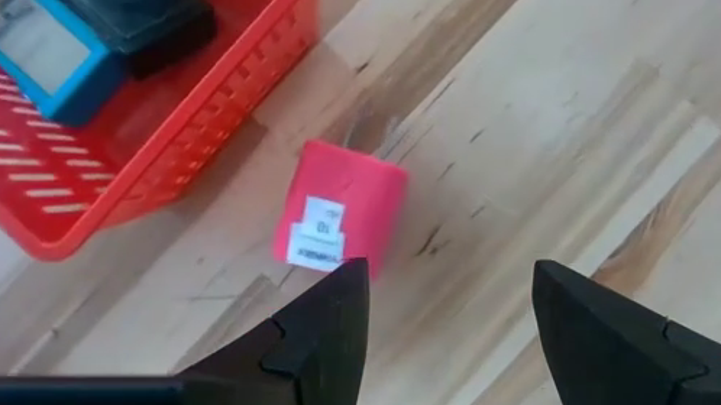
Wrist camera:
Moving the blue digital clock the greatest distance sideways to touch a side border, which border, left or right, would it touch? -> Right.
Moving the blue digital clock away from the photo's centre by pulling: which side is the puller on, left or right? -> Left.
